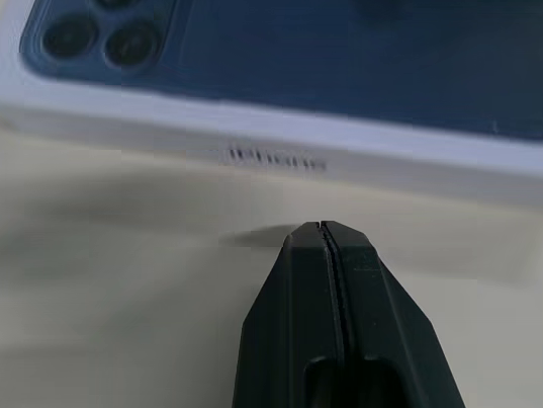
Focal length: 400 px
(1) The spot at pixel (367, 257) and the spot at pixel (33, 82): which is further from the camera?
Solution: The spot at pixel (33, 82)
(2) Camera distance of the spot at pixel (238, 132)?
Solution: 10.5 centimeters
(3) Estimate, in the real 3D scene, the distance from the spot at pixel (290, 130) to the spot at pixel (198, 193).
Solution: 3.7 centimeters
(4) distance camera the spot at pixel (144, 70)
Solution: 11.0 centimeters
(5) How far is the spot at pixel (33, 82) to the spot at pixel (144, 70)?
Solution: 3.1 centimeters
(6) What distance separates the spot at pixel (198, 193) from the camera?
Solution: 12.3 centimeters
